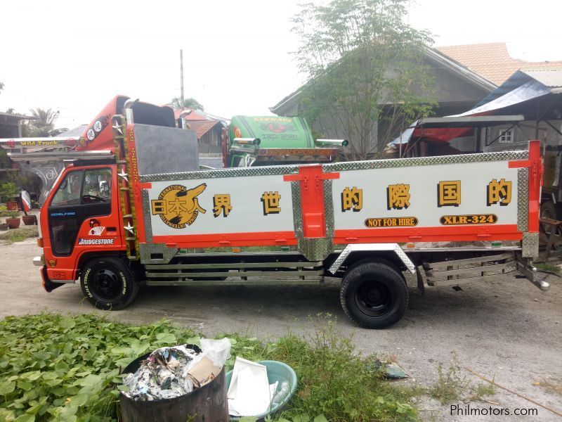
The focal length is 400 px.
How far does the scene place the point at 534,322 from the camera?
5.20 metres

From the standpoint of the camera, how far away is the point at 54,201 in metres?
6.12

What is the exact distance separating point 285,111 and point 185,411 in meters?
13.3

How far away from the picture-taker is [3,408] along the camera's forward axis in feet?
9.52

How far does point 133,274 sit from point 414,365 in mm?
4173

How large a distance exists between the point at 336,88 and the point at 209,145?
20542 millimetres

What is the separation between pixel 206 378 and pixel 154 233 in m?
3.45

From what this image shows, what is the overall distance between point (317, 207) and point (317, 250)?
0.56m

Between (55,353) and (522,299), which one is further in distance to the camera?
(522,299)

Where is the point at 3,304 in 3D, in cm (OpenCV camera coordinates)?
(-447, 151, 645)

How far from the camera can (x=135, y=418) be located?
2.52m

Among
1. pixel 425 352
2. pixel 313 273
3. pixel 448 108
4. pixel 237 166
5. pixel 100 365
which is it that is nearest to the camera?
pixel 100 365

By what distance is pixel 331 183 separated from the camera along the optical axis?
515 centimetres

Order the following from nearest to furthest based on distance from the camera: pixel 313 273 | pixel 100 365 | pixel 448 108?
pixel 100 365
pixel 313 273
pixel 448 108

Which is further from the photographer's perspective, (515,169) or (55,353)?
(515,169)

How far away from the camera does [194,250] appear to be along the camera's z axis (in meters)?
5.77

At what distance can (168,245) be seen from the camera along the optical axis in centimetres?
578

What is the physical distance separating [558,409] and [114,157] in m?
6.04

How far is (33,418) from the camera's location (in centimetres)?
274

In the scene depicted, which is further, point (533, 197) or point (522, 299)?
point (522, 299)

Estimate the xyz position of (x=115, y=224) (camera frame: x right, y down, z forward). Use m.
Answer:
(-2.46, 0.19, 5.95)

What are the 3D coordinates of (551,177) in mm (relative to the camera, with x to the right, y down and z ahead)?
(5632, -696, 8336)

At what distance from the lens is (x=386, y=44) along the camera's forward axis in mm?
10891
